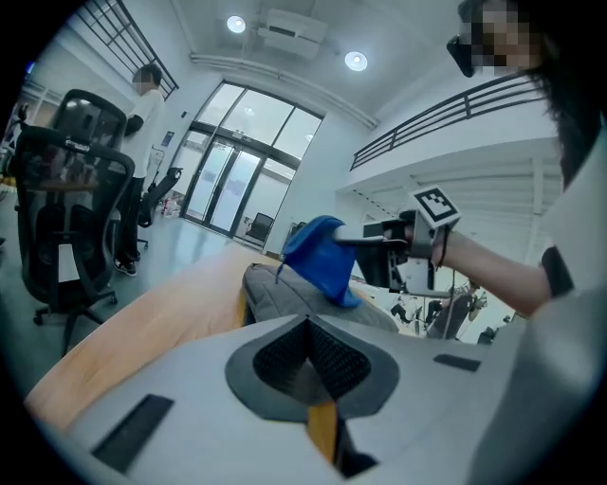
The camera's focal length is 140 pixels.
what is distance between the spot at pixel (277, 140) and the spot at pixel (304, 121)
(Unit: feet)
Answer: 3.6
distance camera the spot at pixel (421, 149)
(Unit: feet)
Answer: 4.7
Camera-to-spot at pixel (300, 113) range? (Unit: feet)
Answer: 11.7
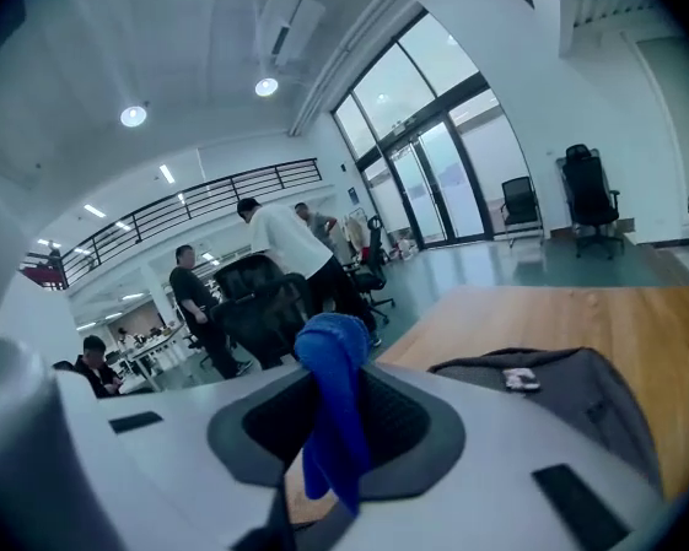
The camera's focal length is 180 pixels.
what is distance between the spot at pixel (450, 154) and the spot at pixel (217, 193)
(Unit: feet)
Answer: 17.6
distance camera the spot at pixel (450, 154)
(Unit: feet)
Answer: 9.4
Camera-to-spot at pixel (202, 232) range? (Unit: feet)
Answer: 12.2
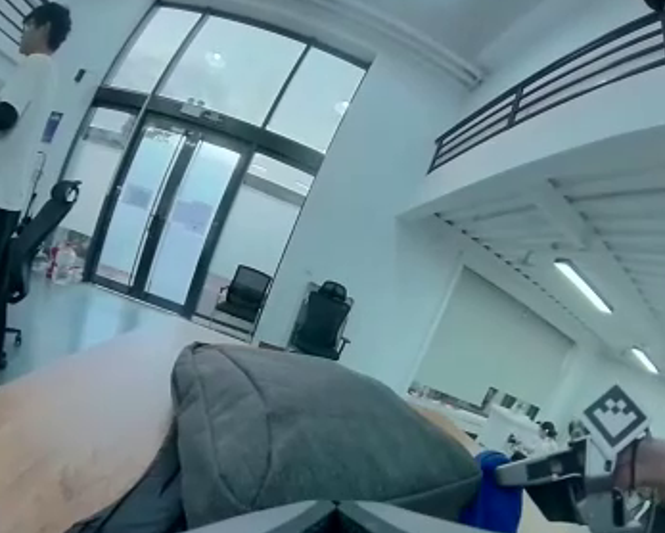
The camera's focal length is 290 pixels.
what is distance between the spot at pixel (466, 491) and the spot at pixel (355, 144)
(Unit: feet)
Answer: 14.1
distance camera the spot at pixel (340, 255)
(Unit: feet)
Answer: 12.8
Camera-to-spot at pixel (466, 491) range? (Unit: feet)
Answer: 0.7
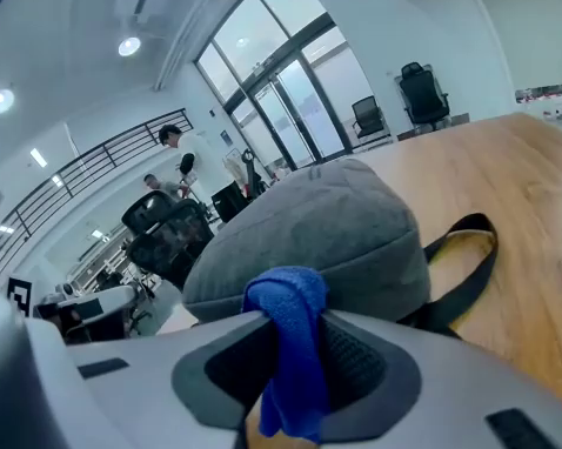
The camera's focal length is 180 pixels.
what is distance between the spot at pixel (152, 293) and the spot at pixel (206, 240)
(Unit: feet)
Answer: 3.8
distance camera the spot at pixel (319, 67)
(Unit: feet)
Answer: 9.3
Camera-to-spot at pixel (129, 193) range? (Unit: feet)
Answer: 12.5
